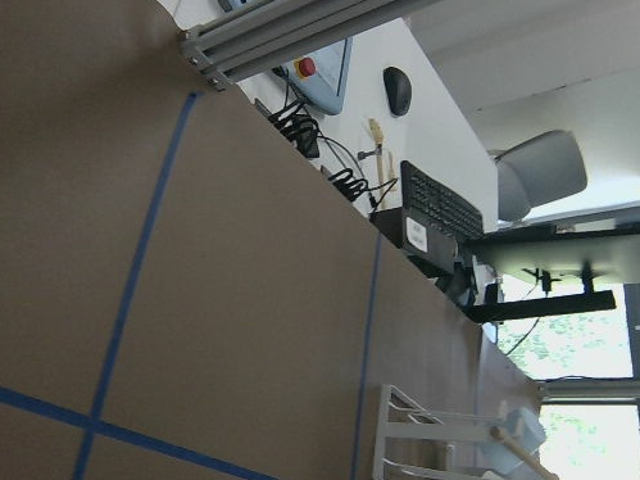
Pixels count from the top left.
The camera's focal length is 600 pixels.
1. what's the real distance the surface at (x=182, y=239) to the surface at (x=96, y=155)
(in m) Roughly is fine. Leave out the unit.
0.12
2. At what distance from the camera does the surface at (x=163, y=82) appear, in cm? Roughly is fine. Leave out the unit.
59
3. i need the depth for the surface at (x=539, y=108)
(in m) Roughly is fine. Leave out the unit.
2.39
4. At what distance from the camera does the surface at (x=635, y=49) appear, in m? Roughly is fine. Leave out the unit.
2.17
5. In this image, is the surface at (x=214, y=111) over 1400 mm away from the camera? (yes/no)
no
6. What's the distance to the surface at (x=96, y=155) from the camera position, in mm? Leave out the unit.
516
